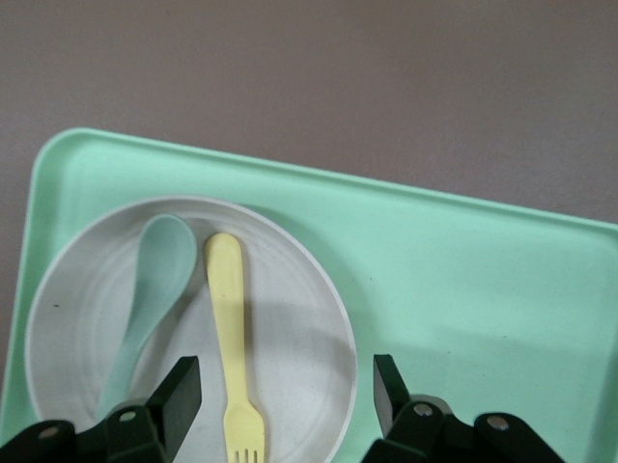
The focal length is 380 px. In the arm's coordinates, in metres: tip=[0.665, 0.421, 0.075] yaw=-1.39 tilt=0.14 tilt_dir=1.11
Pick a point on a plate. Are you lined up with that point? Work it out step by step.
Plate: at (300, 329)
Spot straight below the gripper: (305, 325)
Offset right in the picture ~ -0.003 m
Offset up in the picture ~ -0.003 m
Picture right, in the arm's axes = (cos(yaw), sin(yaw)) = (cos(-1.39), sin(-1.39)) = (0.180, -0.984)
Picture up, in the arm's axes = (-sin(yaw), cos(yaw)) = (0.984, 0.180)
Move = offset right * picture right + offset up * picture up = -0.003 * (0.180, -0.984) + (-0.003) * (0.984, 0.180) = (-0.003, 0.002) m
Target = tip + move = (0.665, 0.421) + (-0.003, 0.002) = (0.662, 0.423) m
Length of the move = sqrt((-0.003)**2 + 0.002**2) = 0.004 m
Lined up (within 0.02 m)? 0.004 < 0.02, so yes
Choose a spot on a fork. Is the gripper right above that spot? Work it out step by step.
Fork: at (235, 347)
Spot straight below the gripper: (305, 325)
Offset right in the picture ~ -0.042 m
Offset up in the picture ~ -0.012 m
Picture right, in the arm's axes = (cos(yaw), sin(yaw)) = (cos(-1.39), sin(-1.39)) = (0.180, -0.984)
Picture up, in the arm's axes = (-sin(yaw), cos(yaw)) = (0.984, 0.180)
Move = offset right * picture right + offset up * picture up = -0.042 * (0.180, -0.984) + (-0.012) * (0.984, 0.180) = (-0.019, 0.039) m
Target = tip + move = (0.665, 0.421) + (-0.019, 0.039) = (0.646, 0.460) m
Length of the move = sqrt((-0.019)**2 + 0.039**2) = 0.043 m
Lined up (within 0.02 m)? 0.043 >= 0.02, so no
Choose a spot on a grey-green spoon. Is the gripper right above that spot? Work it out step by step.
Grey-green spoon: at (150, 289)
Spot straight below the gripper: (305, 325)
Offset right in the picture ~ -0.090 m
Offset up in the picture ~ 0.026 m
Picture right, in the arm's axes = (cos(yaw), sin(yaw)) = (cos(-1.39), sin(-1.39)) = (0.180, -0.984)
Picture up, in the arm's axes = (-sin(yaw), cos(yaw)) = (0.984, 0.180)
Move = offset right * picture right + offset up * picture up = -0.090 * (0.180, -0.984) + 0.026 * (0.984, 0.180) = (0.009, 0.093) m
Target = tip + move = (0.665, 0.421) + (0.009, 0.093) = (0.674, 0.514) m
Length of the move = sqrt(0.009**2 + 0.093**2) = 0.093 m
Lined up (within 0.02 m)? 0.093 >= 0.02, so no
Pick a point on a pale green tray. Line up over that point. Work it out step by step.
Pale green tray: at (463, 289)
Spot straight below the gripper: (305, 325)
Offset right in the picture ~ 0.097 m
Offset up in the picture ~ 0.022 m
Picture right, in the arm's axes = (cos(yaw), sin(yaw)) = (cos(-1.39), sin(-1.39)) = (0.180, -0.984)
Picture up, in the arm's axes = (-sin(yaw), cos(yaw)) = (0.984, 0.180)
Move = offset right * picture right + offset up * picture up = 0.097 * (0.180, -0.984) + 0.022 * (0.984, 0.180) = (0.039, -0.091) m
Target = tip + move = (0.665, 0.421) + (0.039, -0.091) = (0.704, 0.330) m
Length of the move = sqrt(0.039**2 + (-0.091)**2) = 0.099 m
Lined up before the move (within 0.02 m)? 0.099 >= 0.02, so no
